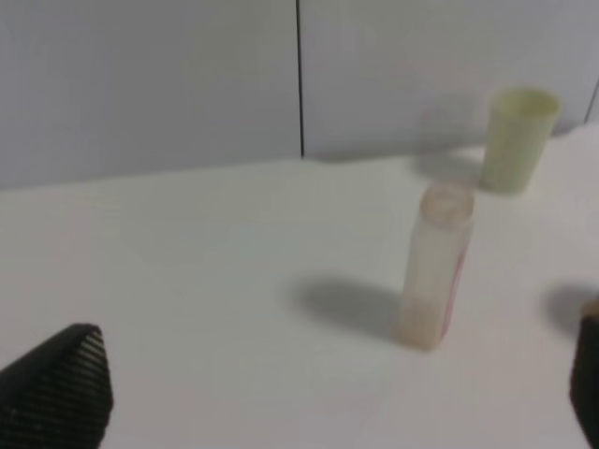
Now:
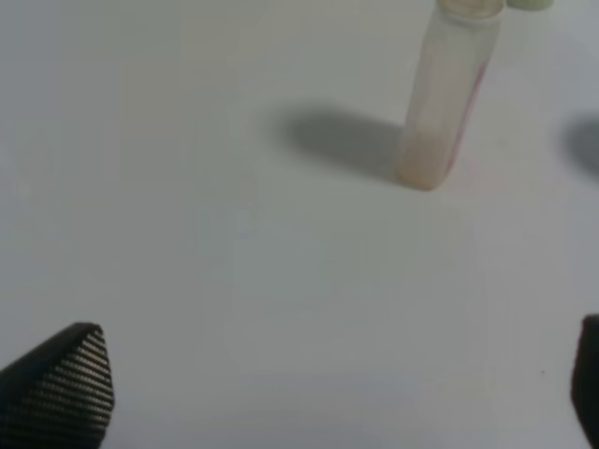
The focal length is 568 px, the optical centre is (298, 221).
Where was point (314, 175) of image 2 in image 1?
[328, 337]
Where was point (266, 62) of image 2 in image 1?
[285, 238]
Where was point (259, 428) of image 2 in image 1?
out of view
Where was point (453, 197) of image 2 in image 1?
[448, 357]
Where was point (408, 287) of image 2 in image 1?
[412, 441]
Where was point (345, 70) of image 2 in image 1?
[352, 244]
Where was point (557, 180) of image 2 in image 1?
[538, 341]
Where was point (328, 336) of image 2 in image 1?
out of view
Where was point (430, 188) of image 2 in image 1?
[428, 349]
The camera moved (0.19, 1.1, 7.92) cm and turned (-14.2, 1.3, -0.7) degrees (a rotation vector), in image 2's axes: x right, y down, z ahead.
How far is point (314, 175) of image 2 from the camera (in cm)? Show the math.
In image 1: (328, 337)
Lens distortion: small
With the camera's turn undone = (328, 337) rotated by (14.2, -1.3, 0.7) degrees = (314, 195)
Shift in y = 195 − 175 = 20 px
Pixels from centre = 195 − 221 = -26 px
Depth = (focal length × move down − pixels from centre × move ahead) / shift = (568 × 1.1 − (-26) × 7.92) / 20 = (624.8 − (-205.92)) / 20 = 830.72 / 20 = 41.5 cm
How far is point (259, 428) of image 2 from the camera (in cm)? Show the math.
In image 1: out of view, so can't triangulate
Depth by eye ≈ 29.3 cm
